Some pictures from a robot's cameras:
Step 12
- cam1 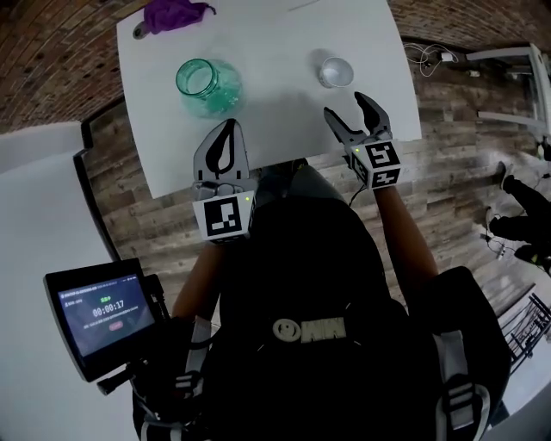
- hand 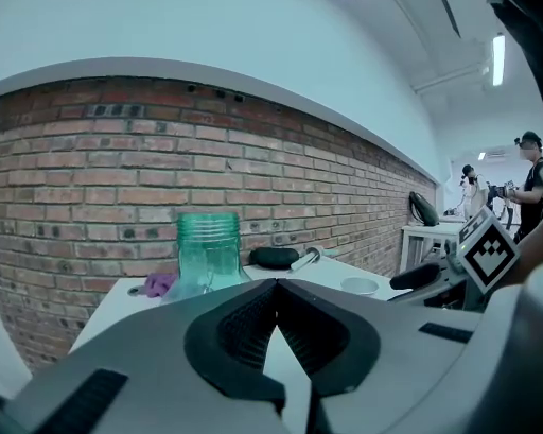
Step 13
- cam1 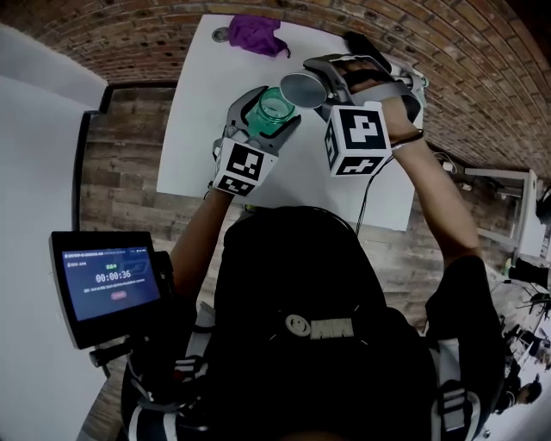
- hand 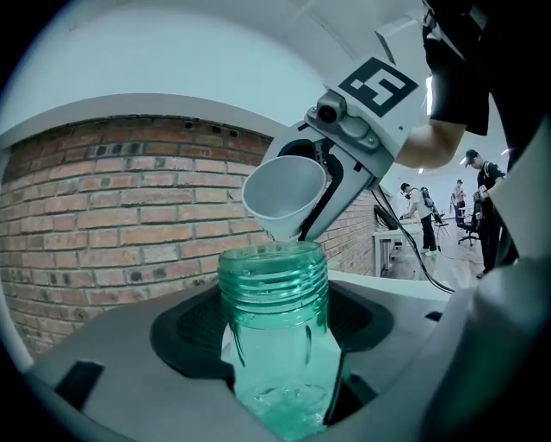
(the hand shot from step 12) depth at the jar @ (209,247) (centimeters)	14.1
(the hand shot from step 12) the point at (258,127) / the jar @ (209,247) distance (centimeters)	60.1
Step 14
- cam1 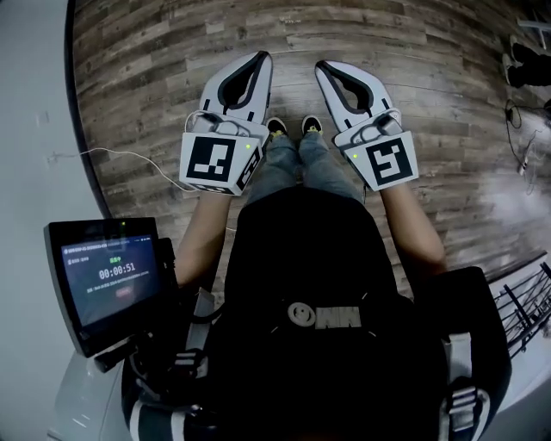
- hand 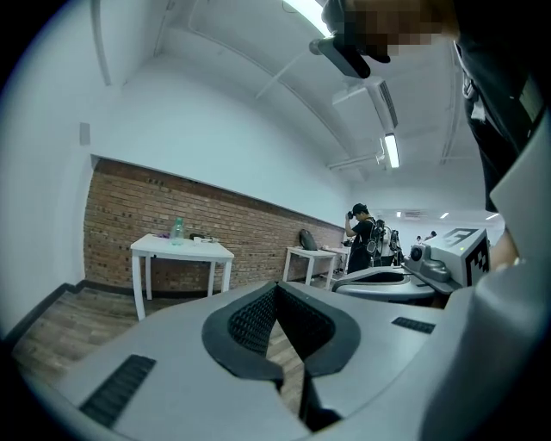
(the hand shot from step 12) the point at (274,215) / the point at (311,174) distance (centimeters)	28.2
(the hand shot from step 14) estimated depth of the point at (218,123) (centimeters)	134.7
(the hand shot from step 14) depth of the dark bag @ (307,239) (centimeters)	239.2
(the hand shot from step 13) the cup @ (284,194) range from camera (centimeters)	12.5
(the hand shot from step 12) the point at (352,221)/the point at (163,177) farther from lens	point at (352,221)
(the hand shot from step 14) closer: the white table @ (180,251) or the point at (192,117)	white table @ (180,251)
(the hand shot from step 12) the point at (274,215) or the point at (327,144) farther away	point at (327,144)
